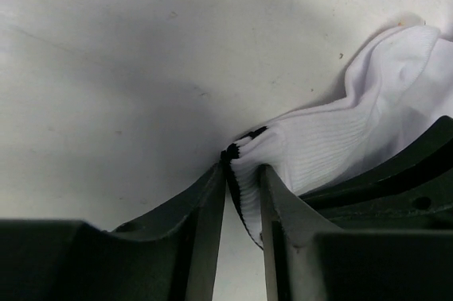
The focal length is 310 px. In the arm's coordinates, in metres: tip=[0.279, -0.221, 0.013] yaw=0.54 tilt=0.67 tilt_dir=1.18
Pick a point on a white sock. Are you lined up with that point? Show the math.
White sock: pixel (333, 147)
Where the gripper would land if it went straight down: (240, 169)
Gap right in the picture ≈ 0.059 m
Gap up in the picture ≈ -0.005 m, after correcting for the viewing angle (in raw pixels, the point is above the landing spot)
Picture right, in the arm's axes = (cos(yaw), sin(yaw)) = (cos(0.54), sin(0.54)) = (0.858, 0.514)
Picture up, in the arm's axes = (-sin(yaw), cos(yaw)) = (-0.514, 0.858)
Move = gap right × picture right + gap up × picture up = 0.059 × (0.858, 0.514) + (-0.005) × (-0.514, 0.858) = (0.053, 0.026) m
New position = tip + move = (0.279, -0.221) + (0.053, 0.026) = (0.332, -0.195) m
Distance to move = √(0.053² + 0.026²) = 0.059 m
Lined up (within 0.02 m)? 0.059 ≥ 0.02, so no
